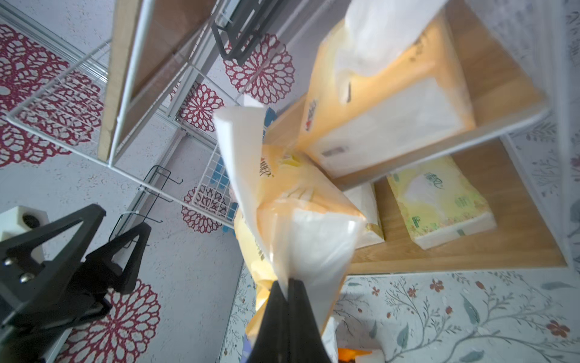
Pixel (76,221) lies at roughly 19.1 cm from the camera.
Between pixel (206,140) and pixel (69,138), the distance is 38.9 cm.
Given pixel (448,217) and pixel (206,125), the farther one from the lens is pixel (206,125).
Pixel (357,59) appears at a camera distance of 11.3 cm.
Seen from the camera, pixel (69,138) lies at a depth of 56.6 cm.
